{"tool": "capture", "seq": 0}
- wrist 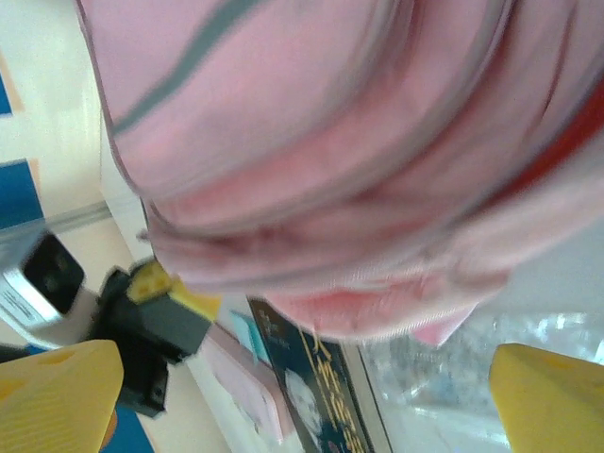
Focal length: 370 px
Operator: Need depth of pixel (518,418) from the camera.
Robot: 83 millimeters
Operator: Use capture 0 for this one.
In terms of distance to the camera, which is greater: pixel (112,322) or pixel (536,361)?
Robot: Pixel (112,322)
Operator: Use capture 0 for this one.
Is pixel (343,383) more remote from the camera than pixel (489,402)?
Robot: Yep
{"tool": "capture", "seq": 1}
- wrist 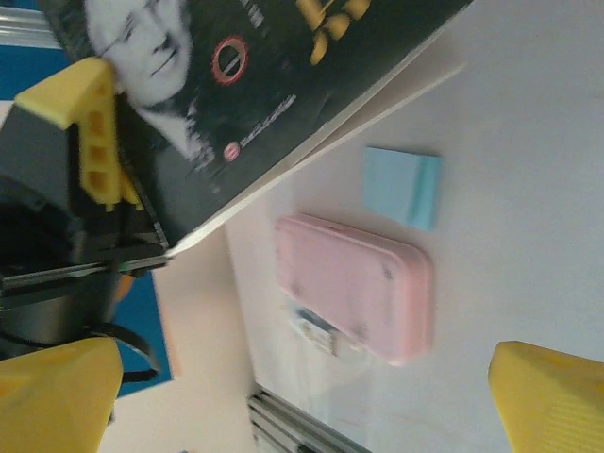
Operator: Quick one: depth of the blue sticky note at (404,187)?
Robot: 272 millimeters
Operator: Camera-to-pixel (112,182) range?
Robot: 166 millimeters
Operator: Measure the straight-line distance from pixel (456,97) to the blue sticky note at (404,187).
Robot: 71 millimeters
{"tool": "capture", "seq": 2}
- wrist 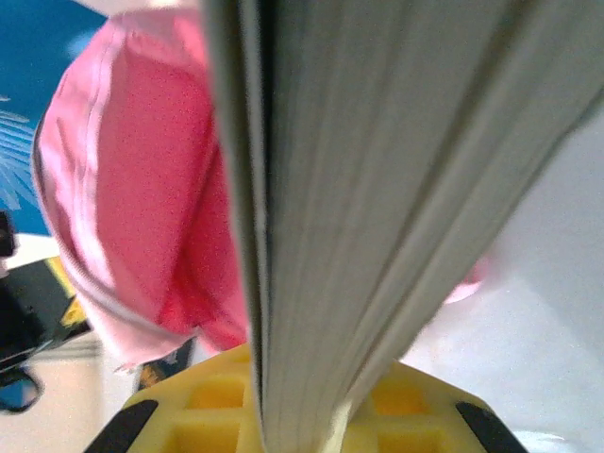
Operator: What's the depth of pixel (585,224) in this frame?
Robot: 220 millimeters
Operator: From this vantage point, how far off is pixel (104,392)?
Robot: 824 millimeters
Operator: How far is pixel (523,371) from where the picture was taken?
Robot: 231 millimeters
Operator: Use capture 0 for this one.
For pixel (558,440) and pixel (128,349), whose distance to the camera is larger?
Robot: Pixel (128,349)
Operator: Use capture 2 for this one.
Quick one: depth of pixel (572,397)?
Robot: 211 millimeters
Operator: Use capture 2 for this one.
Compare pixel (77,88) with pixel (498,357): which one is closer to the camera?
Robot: Pixel (77,88)
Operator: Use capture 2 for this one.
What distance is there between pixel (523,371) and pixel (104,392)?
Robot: 875 millimeters
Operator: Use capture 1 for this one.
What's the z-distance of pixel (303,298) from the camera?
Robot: 388 millimeters
